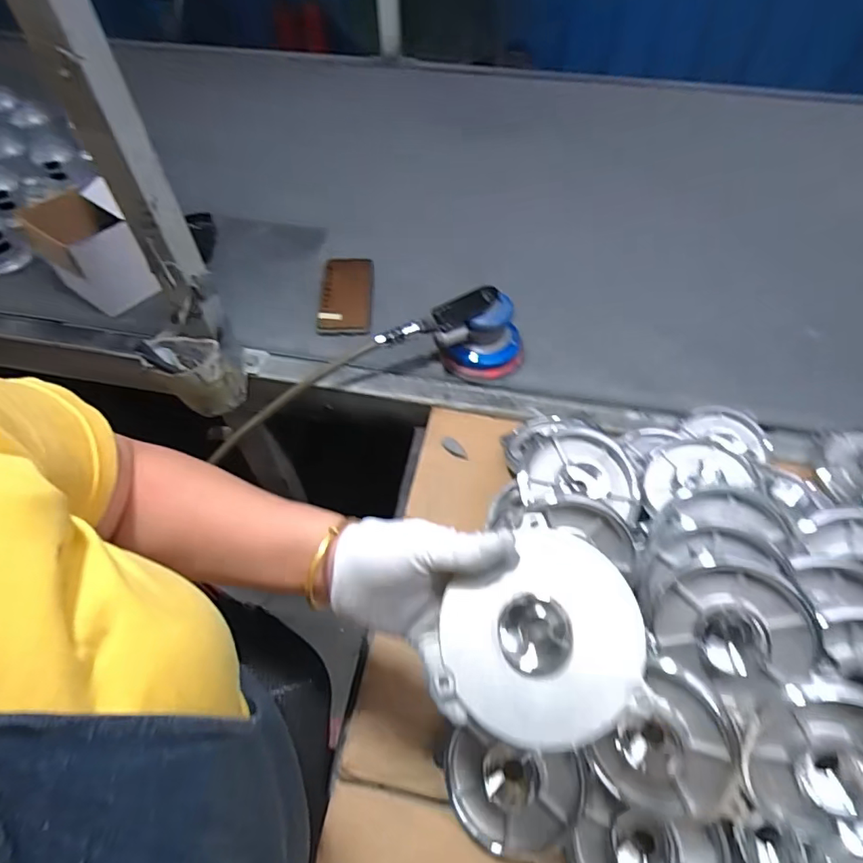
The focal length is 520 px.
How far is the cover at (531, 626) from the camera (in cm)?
28.9
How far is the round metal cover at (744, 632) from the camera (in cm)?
37.9
